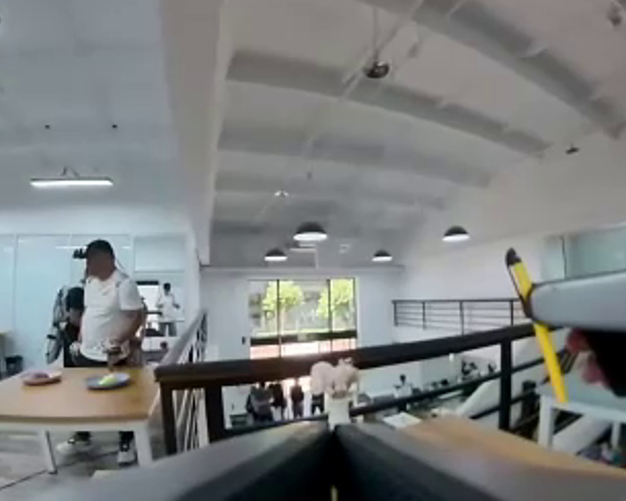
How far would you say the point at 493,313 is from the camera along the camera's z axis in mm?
6120

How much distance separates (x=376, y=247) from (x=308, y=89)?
4593 millimetres

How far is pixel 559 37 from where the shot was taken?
2.330m

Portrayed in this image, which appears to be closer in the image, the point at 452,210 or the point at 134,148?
the point at 134,148

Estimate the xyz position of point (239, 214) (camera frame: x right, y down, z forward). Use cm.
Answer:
(-156.9, -77.1, 649.8)

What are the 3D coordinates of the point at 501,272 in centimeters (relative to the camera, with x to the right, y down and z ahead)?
(403.4, 42.7, 597.7)

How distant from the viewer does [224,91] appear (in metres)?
3.552

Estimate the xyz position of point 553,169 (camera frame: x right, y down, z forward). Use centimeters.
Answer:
(457.4, -162.2, 496.2)

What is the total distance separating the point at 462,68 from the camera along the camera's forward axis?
3.190 metres

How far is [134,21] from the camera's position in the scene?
2285mm

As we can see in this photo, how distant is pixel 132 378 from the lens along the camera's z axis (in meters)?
1.578

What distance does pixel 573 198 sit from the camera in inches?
183.97

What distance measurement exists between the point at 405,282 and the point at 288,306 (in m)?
3.162

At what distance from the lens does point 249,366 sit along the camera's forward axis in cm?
96.2

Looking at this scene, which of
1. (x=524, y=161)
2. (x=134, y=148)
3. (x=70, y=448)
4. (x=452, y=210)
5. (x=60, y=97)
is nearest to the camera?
(x=70, y=448)

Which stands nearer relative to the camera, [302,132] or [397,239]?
[302,132]

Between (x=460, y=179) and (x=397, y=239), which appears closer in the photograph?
(x=460, y=179)

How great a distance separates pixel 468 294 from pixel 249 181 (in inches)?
212.31

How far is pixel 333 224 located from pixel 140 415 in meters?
6.286

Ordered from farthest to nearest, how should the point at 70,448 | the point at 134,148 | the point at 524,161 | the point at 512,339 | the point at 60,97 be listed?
the point at 524,161 > the point at 134,148 > the point at 60,97 > the point at 70,448 > the point at 512,339

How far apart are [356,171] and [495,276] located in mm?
3755

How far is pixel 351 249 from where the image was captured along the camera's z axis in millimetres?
7170

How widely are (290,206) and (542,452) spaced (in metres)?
6.385
